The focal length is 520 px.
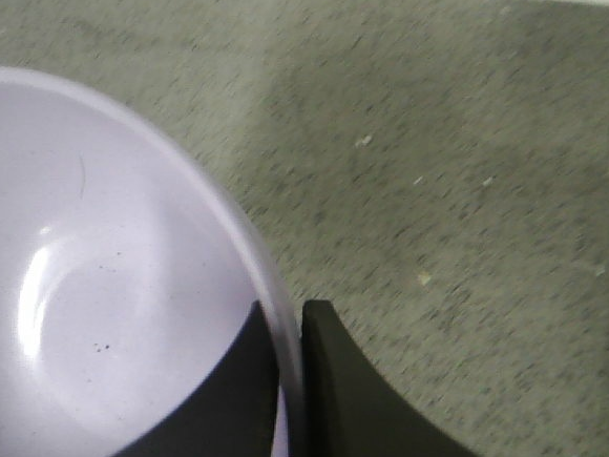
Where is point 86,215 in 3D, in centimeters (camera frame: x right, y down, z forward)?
(-6.2, -0.4, 14.7)

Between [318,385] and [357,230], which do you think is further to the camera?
[357,230]

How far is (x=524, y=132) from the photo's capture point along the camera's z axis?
1.022 ft

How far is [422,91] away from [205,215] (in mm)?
232

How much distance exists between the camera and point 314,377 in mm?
90

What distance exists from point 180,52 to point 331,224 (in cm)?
17.0

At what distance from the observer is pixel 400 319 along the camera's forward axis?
0.29m

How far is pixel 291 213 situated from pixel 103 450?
19.0 cm

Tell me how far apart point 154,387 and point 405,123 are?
0.23 meters

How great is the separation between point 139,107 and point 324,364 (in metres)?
0.31

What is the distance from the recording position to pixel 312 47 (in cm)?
34.9

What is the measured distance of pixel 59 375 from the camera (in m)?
0.15

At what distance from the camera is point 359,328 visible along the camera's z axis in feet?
0.97

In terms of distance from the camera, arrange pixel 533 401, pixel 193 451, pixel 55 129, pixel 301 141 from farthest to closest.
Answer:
1. pixel 301 141
2. pixel 533 401
3. pixel 55 129
4. pixel 193 451

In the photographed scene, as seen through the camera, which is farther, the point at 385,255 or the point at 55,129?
the point at 385,255

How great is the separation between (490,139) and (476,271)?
81 millimetres

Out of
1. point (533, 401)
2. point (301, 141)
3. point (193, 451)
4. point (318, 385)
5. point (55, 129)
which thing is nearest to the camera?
point (193, 451)

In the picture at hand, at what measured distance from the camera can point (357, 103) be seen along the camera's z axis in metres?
0.33

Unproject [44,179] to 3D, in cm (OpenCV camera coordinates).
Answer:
(-7.1, -1.3, 14.0)

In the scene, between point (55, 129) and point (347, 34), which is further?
point (347, 34)

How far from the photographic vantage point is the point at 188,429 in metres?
0.07

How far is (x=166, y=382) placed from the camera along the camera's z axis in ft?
0.48

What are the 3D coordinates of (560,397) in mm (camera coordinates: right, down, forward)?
(131, 87, 275)
